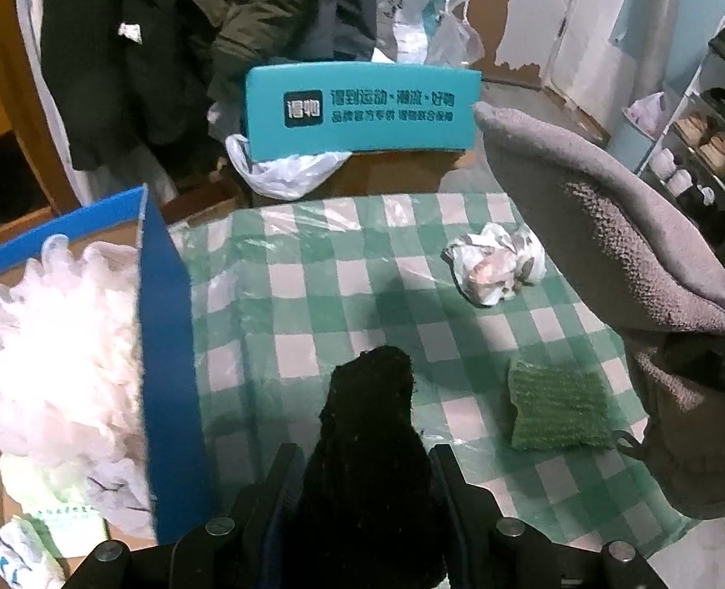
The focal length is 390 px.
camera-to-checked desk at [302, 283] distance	31.9 centimeters.
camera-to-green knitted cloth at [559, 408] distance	27.7 centimeters.
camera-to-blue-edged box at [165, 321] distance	21.7 centimeters.
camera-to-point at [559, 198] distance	9.2 centimeters.
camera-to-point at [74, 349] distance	16.6 centimeters.
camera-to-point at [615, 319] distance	11.0 centimeters.
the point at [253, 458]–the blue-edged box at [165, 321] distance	10.7 centimeters.
